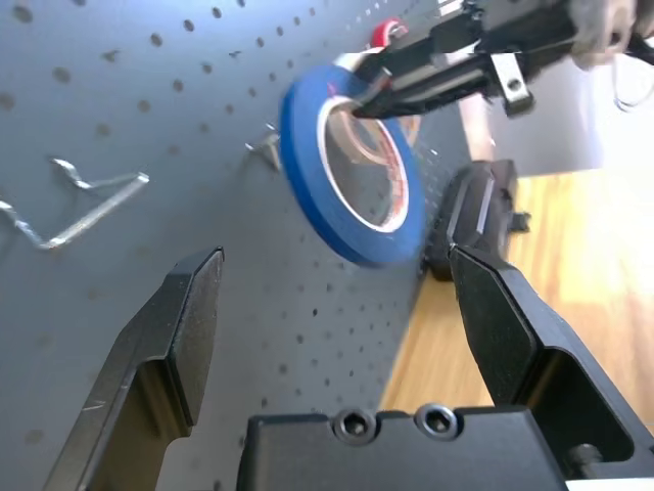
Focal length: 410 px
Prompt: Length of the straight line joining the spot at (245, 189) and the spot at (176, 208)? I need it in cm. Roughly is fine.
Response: 5 centimetres

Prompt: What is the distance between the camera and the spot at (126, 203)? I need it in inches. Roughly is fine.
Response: 7 inches

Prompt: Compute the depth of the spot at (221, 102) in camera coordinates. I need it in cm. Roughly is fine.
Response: 23 centimetres

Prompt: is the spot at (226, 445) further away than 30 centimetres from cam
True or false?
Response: false

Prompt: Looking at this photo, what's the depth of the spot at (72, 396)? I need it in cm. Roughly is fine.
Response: 16 centimetres

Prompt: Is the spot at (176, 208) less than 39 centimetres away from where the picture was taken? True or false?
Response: true

